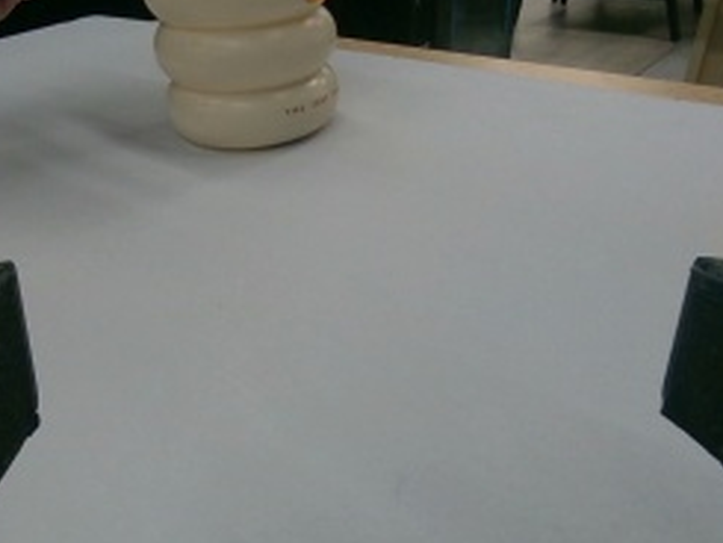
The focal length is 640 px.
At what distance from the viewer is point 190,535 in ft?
0.505

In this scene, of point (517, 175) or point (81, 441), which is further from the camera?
point (517, 175)

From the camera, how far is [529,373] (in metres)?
0.202

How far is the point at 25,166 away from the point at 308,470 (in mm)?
281

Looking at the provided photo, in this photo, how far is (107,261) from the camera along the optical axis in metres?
0.265

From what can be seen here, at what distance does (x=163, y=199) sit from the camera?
31.5cm

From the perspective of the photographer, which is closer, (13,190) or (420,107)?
(13,190)

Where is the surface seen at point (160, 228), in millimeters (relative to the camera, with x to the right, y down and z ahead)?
(-93, -20, 289)

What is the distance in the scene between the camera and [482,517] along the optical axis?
0.523 ft

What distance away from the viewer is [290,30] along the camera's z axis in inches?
13.18

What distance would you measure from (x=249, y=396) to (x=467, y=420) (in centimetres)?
6.6

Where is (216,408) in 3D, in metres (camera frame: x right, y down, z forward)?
(-0.045, 0.042, 0.192)

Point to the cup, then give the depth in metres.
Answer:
(246, 51), 0.328 metres

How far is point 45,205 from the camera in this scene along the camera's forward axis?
0.312 metres

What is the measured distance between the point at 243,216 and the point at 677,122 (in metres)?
0.250

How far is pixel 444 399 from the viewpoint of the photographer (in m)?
0.194

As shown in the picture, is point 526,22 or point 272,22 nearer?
point 272,22

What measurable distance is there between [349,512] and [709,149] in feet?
0.935
